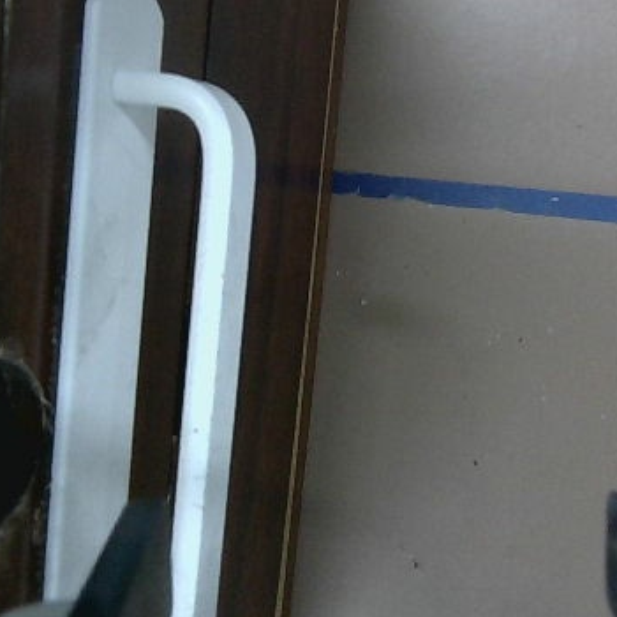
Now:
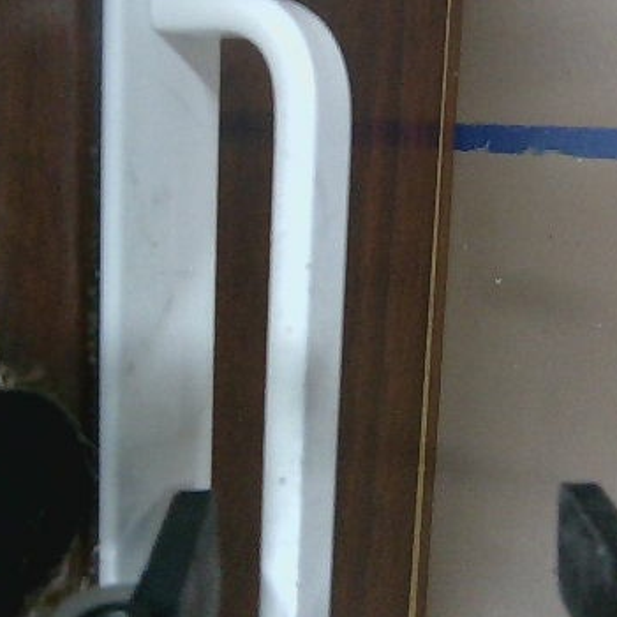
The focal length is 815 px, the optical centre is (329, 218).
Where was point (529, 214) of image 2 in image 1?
[390, 248]
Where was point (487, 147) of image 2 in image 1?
[357, 191]
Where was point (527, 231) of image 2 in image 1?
[388, 262]
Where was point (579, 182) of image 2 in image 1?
[429, 223]
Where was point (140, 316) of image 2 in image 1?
[89, 314]
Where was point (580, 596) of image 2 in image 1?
on the gripper
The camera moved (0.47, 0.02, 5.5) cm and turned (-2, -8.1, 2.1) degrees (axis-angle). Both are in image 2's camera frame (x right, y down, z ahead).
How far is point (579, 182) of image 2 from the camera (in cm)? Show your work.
Same point in image 1: (429, 223)
Lens distortion: small
Corrected for the turn = (429, 223) rotated by (2, 8.1, -2.1) degrees = (548, 188)
Parallax in x = 548 - 579 = -31 px
Pixels from centre = 548 - 329 = 219 px
Depth = (focal length * move right - pixels from centre * move ahead) / parallax = (815 * 0.47 - 219 * 5.5) / (-31) = (383.05 - 1204.5) / (-31) = -821.45 / (-31) = 26.5 cm
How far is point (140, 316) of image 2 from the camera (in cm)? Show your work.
Same point in image 1: (89, 314)
Lens distortion: small
Corrected for the turn = (89, 314) rotated by (2, 8.1, -2.1) degrees = (214, 289)
Parallax in x = 214 - 140 = 74 px
Pixels from centre = 214 - 329 = -115 px
Depth = (focal length * move right - pixels from centre * move ahead) / parallax = (815 * 0.47 - (-115) * 5.5) / 74 = (383.05 - (-632.5)) / 74 = 1015.55 / 74 = 13.7 cm
